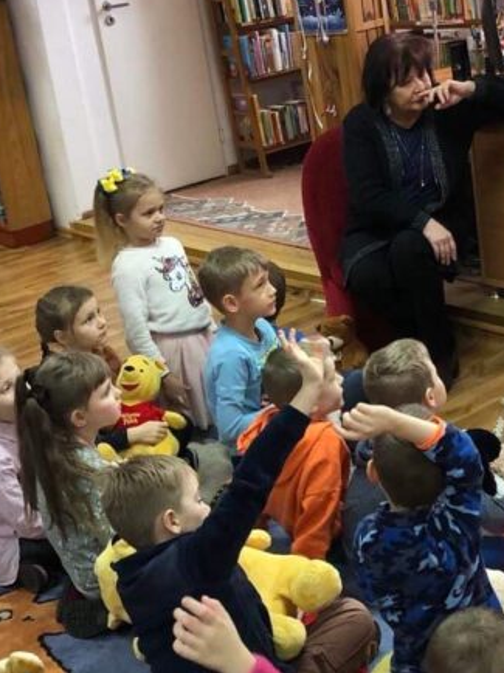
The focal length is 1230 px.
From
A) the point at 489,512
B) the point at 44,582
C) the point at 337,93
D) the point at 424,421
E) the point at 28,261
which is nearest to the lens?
the point at 424,421

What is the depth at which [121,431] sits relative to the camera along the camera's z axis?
3532mm

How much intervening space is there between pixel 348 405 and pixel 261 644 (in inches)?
46.4

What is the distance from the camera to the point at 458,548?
82.7 inches

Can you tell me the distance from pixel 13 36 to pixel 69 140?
644 mm

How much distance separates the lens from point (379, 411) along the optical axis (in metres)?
1.87

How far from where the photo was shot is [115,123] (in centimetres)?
698

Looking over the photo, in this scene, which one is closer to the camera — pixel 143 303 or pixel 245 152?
pixel 143 303

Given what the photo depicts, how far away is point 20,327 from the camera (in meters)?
5.48

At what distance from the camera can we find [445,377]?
4038mm

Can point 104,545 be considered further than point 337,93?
No

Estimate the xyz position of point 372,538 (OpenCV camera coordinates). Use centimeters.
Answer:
(21, 34, 210)

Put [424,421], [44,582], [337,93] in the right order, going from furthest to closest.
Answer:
[337,93]
[44,582]
[424,421]

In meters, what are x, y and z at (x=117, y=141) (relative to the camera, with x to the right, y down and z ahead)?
(-0.76, -1.10, 7.00)

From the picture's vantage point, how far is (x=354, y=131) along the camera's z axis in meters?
4.02

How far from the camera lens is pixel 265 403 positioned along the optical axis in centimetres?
322

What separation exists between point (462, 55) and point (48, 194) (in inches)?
129

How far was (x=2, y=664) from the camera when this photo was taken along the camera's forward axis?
2.59m

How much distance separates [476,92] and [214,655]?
293cm

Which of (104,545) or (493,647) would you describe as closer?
(493,647)

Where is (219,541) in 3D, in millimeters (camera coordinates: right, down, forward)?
(-50, 328, 2013)

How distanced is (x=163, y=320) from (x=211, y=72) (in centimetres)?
385

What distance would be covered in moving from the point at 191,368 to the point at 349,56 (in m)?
1.54
